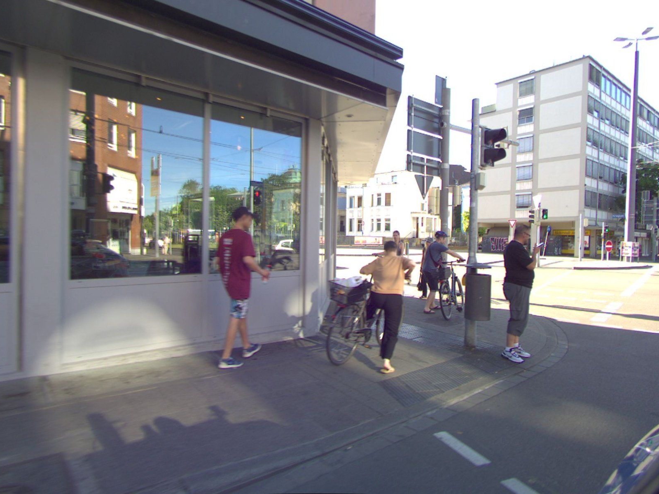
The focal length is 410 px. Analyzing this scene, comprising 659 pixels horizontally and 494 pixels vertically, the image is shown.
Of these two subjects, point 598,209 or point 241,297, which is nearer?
point 241,297

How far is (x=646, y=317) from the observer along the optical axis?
8.57 meters

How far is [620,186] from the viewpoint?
47.9 meters

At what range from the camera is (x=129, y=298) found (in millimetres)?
4426

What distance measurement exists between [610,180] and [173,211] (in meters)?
46.3

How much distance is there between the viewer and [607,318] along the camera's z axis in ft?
27.3

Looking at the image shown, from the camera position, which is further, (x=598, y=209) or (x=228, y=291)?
(x=598, y=209)

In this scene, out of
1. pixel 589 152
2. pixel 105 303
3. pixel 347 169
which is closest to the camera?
pixel 105 303

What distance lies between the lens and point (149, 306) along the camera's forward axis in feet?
15.0

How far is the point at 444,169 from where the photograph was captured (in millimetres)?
12826

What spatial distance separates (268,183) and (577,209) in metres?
44.5

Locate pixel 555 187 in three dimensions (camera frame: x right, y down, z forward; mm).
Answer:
(23804, -6086, 43640)

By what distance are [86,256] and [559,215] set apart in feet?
151

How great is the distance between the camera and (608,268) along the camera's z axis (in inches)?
818

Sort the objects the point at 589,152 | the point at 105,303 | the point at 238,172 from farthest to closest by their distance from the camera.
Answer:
the point at 589,152 > the point at 238,172 > the point at 105,303

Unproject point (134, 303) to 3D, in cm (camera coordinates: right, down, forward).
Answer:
(-216, 60, 447)

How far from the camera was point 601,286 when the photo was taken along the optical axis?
13.6 m

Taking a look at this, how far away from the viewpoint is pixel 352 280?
15.0 feet

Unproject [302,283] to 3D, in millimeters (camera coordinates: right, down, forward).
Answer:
(-403, 513, 5971)

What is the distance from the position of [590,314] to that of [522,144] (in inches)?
1669

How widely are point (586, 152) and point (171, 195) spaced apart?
4027cm

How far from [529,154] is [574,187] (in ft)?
19.6
